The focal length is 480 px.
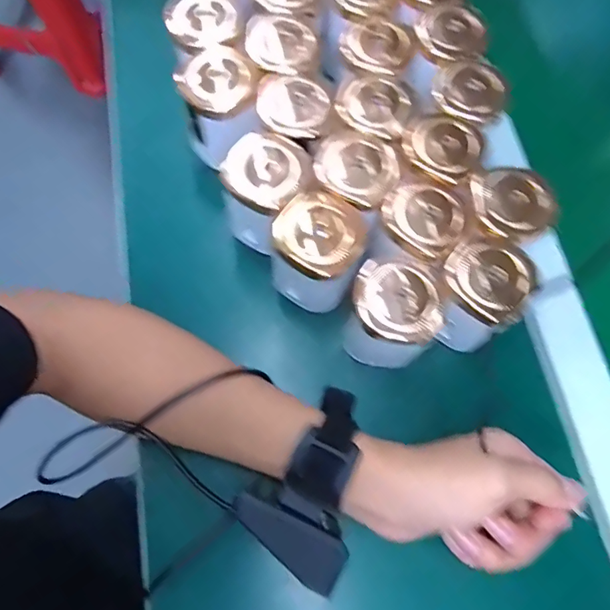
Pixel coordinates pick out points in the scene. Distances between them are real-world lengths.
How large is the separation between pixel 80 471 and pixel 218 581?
14.0cm

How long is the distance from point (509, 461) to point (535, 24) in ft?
2.820

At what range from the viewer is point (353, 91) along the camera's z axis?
0.344 m

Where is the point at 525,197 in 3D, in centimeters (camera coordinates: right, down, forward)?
(14.6, -7.1, 31.9)

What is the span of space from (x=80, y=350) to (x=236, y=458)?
11.5 cm

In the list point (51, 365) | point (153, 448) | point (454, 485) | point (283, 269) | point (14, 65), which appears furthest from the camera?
point (14, 65)

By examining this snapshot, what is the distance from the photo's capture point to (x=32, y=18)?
1.480 meters

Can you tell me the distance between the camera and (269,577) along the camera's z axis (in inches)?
14.69

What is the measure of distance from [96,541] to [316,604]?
0.570ft

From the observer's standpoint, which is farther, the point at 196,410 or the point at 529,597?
the point at 529,597

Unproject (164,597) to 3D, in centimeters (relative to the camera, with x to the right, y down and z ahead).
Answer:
(-10.5, 21.8, 35.8)

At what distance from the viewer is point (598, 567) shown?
329 mm

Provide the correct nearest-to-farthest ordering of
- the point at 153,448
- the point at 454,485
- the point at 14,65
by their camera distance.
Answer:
the point at 454,485 → the point at 153,448 → the point at 14,65

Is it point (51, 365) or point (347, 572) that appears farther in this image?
point (347, 572)

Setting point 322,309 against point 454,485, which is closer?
point 454,485

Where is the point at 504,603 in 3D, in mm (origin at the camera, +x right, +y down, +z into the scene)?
(144, 214, 346)

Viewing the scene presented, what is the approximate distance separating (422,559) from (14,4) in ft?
5.895

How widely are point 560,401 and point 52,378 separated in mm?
331

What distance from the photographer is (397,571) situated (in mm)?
373

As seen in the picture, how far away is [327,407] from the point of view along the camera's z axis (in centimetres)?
29.5

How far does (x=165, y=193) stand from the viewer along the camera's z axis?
41.2 cm

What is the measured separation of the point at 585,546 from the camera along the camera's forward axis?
34.0 cm

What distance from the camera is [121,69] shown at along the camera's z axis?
41.3 cm
